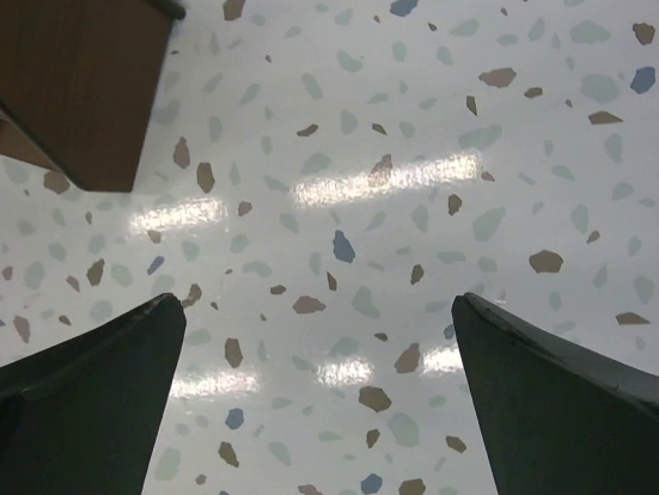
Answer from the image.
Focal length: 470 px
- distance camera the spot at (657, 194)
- Approximately 27.6 cm.
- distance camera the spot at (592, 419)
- Approximately 7.5 cm.
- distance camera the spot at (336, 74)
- Approximately 29.8 cm.
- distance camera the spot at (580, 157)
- Approximately 28.1 cm.
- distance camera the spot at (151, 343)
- Approximately 12.4 cm.
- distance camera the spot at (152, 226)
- Approximately 32.1 cm.
